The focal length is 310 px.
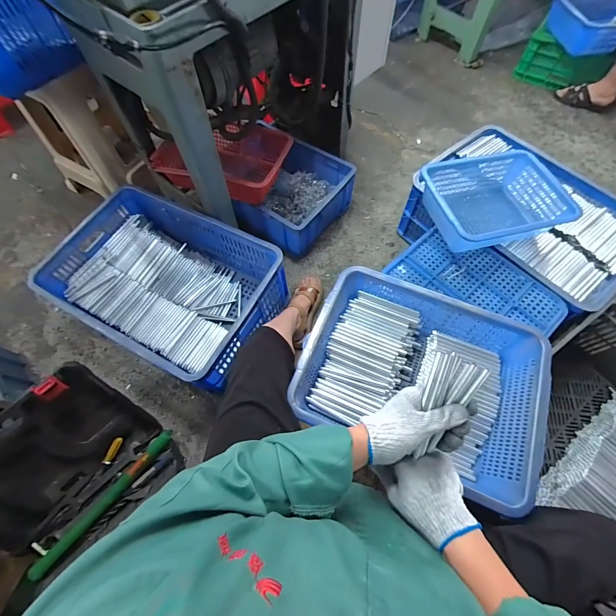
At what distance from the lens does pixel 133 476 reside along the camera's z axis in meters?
0.800

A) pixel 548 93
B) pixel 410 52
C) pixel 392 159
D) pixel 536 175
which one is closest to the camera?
pixel 536 175

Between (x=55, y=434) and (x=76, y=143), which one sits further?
(x=76, y=143)

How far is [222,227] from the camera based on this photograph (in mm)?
926

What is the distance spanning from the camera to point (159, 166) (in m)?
1.010

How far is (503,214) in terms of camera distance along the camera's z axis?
3.031ft

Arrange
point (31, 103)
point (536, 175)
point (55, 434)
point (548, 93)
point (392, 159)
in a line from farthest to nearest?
1. point (548, 93)
2. point (392, 159)
3. point (31, 103)
4. point (536, 175)
5. point (55, 434)

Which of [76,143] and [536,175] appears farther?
[76,143]

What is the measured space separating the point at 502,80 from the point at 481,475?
2003 mm

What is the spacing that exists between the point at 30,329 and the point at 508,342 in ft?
4.640

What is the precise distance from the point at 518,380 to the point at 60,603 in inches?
28.76

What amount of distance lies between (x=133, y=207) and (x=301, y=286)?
62.9cm

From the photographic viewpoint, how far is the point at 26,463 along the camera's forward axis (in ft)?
2.510

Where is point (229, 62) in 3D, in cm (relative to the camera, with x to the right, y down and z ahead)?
(-20.1, -62.6, 79.5)

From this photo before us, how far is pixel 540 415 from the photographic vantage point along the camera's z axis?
1.823 ft

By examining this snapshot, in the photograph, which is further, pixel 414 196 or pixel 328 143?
pixel 328 143

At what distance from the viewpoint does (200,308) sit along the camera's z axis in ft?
3.376

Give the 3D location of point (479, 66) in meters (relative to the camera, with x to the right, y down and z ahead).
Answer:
(0.948, -1.333, 1.718)

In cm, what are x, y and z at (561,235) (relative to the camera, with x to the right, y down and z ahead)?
(73.5, -21.1, 90.1)

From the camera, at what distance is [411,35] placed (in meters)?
1.906

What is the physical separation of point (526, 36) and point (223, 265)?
2.123 metres

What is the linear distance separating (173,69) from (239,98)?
427mm

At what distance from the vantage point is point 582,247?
2.902 ft
